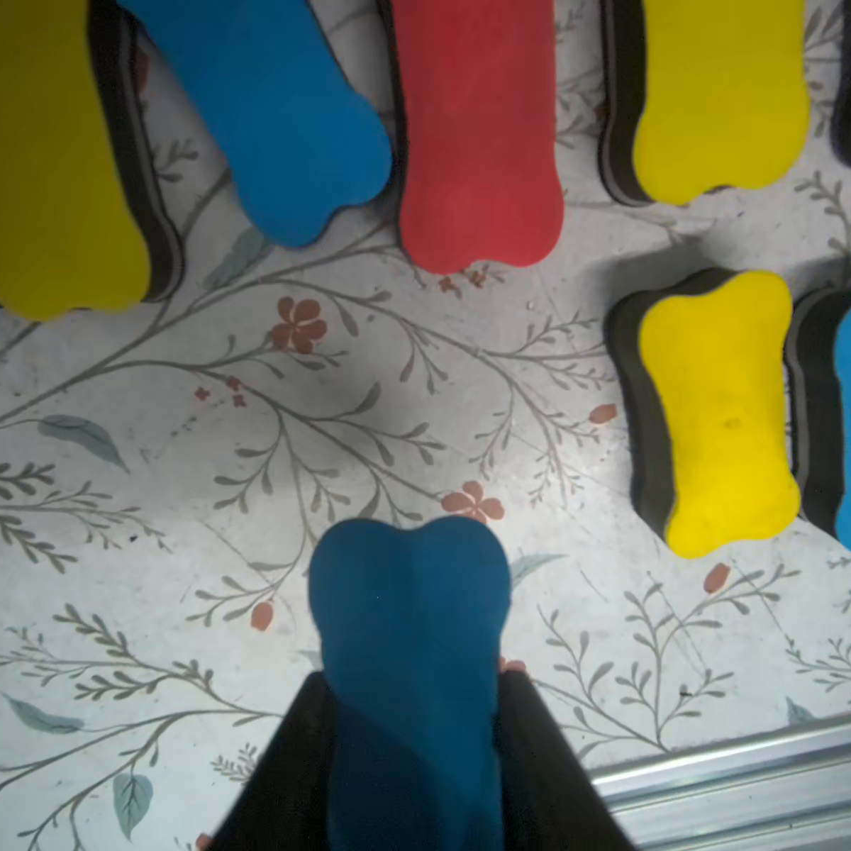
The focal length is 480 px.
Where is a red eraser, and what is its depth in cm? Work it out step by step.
Pixel: (475, 51)
Endpoints: (403, 137), (555, 131)
Size in the image = sqrt((555 - 403)^2 + (137 - 131)^2) = 152 px
Actual size: about 3.3 cm
Distance from the camera = focal length * actual size / size in the image = 480 * 3.3 / 152 = 10.4 cm
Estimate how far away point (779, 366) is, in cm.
12.0
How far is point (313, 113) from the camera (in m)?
0.10
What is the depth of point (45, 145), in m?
0.10
